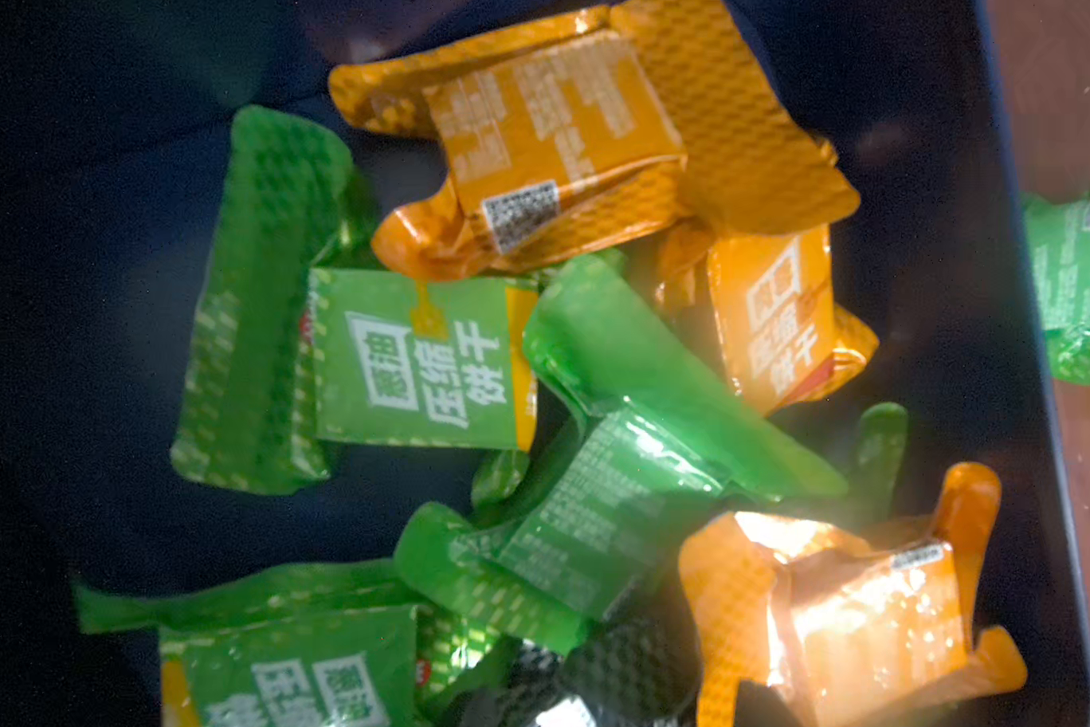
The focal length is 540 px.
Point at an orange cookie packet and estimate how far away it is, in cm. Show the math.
Pixel: (612, 123)
Edges: (562, 15), (618, 243)
Size in the image = sqrt((618 - 562)^2 + (243 - 15)^2) = 235 px
Real size ≈ 4.7 cm
Depth = focal length * real size / size in the image = 540 * 4.7 / 235 = 10.8 cm
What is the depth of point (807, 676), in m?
0.12
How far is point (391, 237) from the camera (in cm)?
9.5
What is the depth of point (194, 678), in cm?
9.4
